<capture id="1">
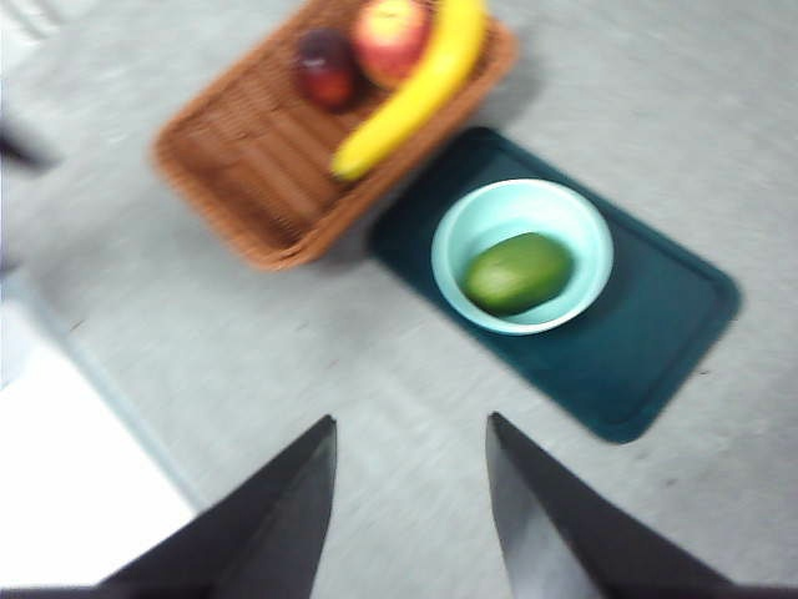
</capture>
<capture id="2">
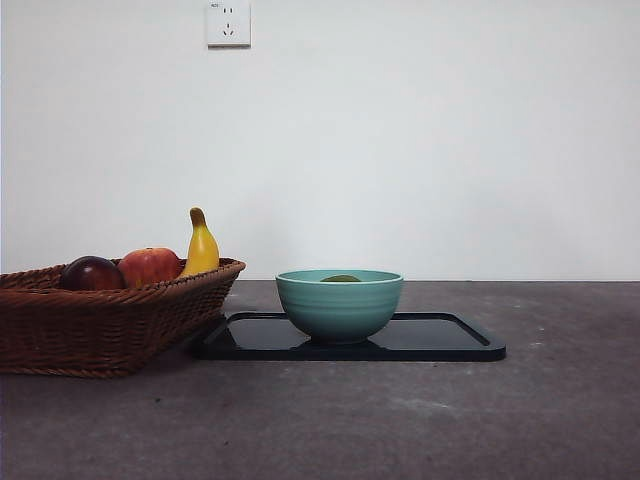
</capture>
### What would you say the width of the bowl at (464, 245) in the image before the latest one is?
5.2 inches

